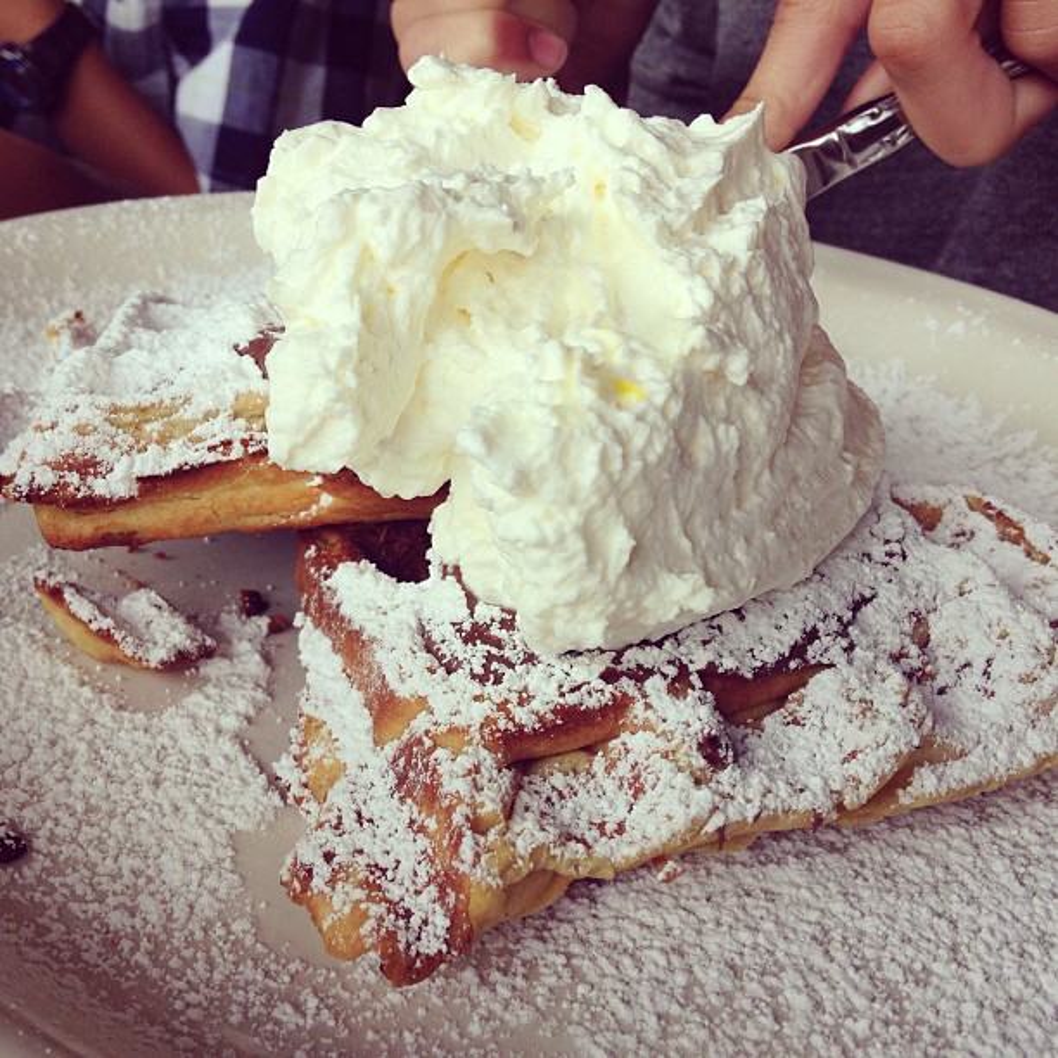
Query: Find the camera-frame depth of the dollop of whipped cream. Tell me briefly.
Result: Estimated at 25.7 cm.
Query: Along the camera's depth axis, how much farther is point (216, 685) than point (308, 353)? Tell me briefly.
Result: 5.3 cm.
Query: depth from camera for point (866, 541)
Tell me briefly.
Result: 31.1 cm.
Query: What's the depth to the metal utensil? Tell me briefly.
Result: 37.8 cm.
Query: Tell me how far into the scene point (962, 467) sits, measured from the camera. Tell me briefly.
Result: 38.1 cm.
